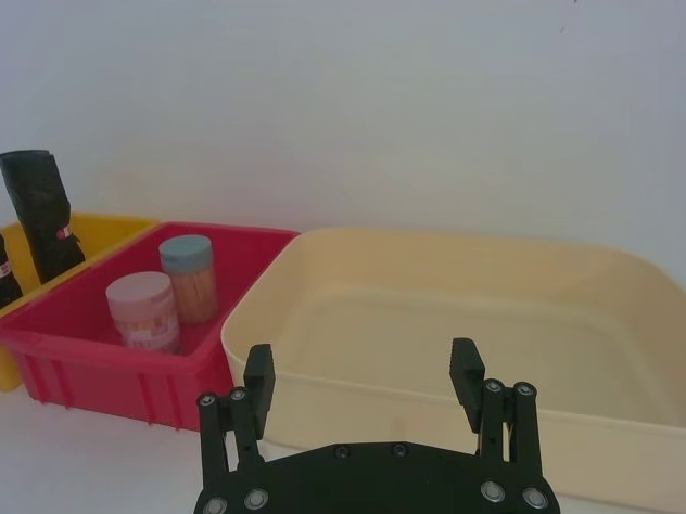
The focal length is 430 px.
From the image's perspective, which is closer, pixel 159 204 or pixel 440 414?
pixel 440 414

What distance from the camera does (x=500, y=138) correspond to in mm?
440

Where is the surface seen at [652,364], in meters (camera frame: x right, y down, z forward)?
(0.271, 0.094, 0.368)

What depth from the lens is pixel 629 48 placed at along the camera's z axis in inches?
14.72

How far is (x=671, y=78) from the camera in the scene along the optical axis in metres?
0.38

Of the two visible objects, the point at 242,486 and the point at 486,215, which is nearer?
the point at 242,486

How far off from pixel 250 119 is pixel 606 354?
452mm

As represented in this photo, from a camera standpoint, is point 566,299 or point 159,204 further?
point 159,204

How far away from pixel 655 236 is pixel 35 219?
0.64m

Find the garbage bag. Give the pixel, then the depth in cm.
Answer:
[35,209], 43.1 cm

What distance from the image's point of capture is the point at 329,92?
18.44 inches

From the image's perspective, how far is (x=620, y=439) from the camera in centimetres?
22.0

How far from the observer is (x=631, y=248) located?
17.83 inches

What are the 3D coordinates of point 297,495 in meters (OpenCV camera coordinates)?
(-0.011, 0.057, 0.101)

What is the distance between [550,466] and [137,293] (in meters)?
0.31

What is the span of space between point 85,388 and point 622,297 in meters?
0.50

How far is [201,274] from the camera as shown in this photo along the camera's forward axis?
0.41 metres

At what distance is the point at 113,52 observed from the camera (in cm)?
50.7
